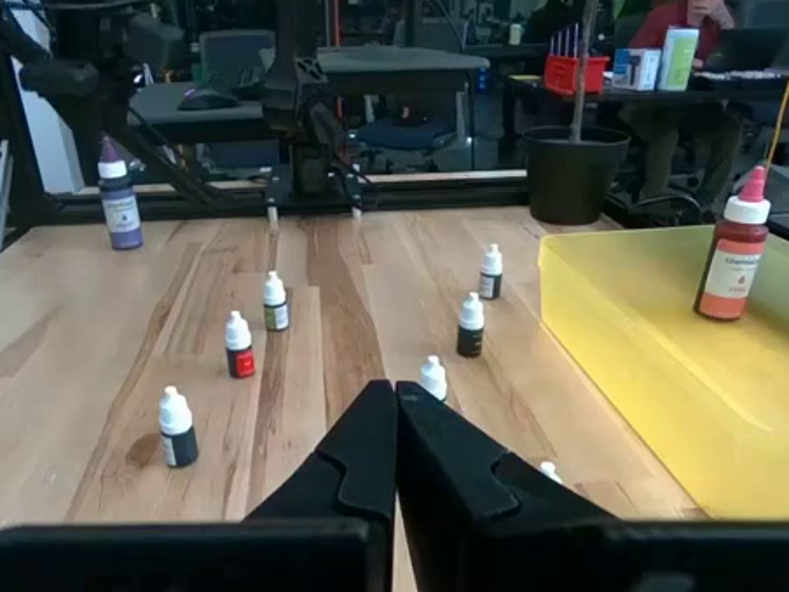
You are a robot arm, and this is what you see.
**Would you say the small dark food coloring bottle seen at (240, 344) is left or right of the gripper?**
Left.

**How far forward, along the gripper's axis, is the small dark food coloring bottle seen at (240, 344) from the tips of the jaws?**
Around 10.5 in.

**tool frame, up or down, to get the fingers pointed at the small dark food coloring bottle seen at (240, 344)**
Down.

